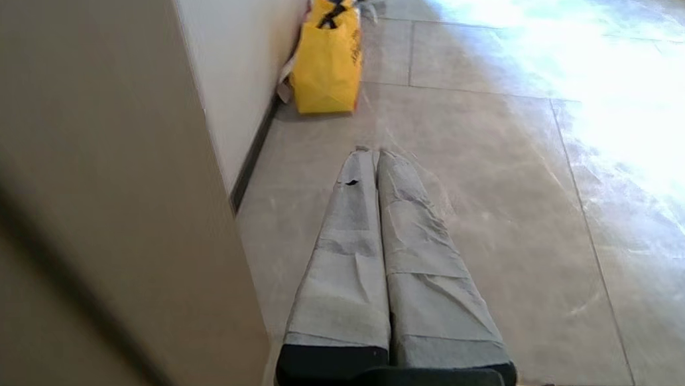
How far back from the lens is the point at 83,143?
It's 21.4 cm away.

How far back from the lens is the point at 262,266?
It's 87.4 cm away.

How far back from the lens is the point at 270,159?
It's 108.3 cm away.

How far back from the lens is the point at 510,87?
It's 130.6 cm away.

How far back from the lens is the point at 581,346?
It's 77.8 cm away.

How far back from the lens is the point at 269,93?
It's 115.5 cm away.

